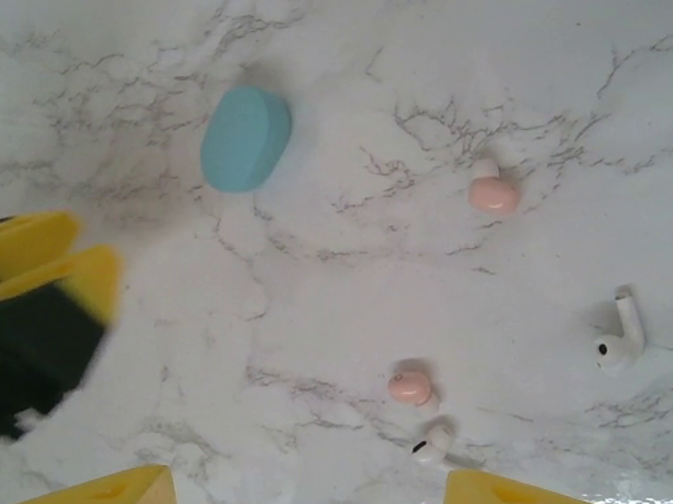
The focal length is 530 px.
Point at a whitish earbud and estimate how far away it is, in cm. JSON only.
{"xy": [618, 353], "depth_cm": 20.2}
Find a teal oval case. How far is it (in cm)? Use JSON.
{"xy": [246, 138], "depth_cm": 27.9}
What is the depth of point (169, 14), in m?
0.33
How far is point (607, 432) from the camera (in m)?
0.22
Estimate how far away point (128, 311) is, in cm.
40.1
